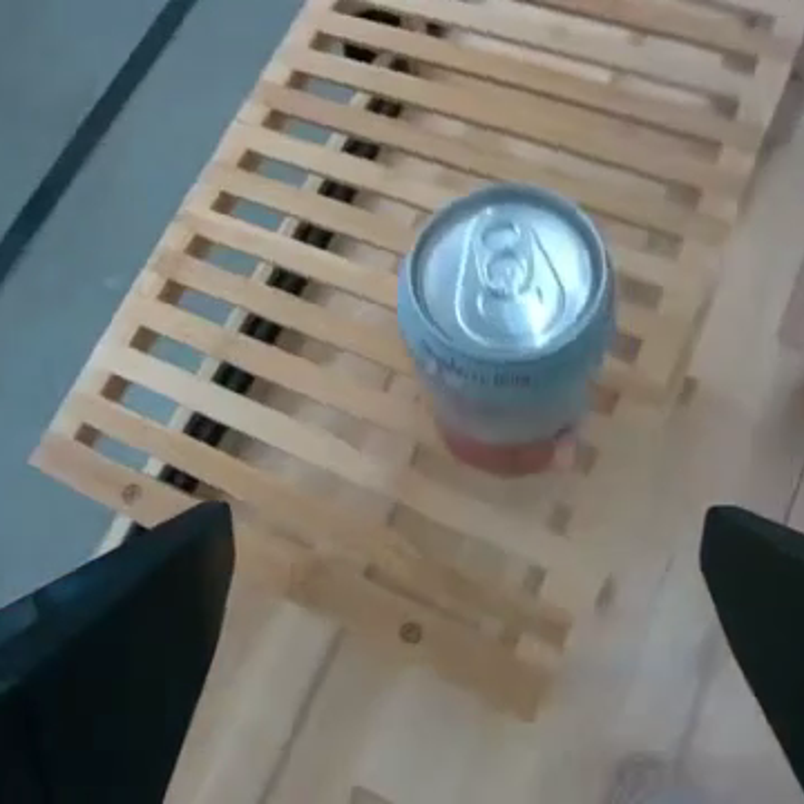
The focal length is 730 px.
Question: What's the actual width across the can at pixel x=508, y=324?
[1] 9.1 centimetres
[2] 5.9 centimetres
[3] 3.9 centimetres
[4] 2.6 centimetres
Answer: 2

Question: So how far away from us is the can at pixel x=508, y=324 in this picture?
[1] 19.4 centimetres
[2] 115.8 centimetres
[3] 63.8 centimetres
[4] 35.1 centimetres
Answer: 1

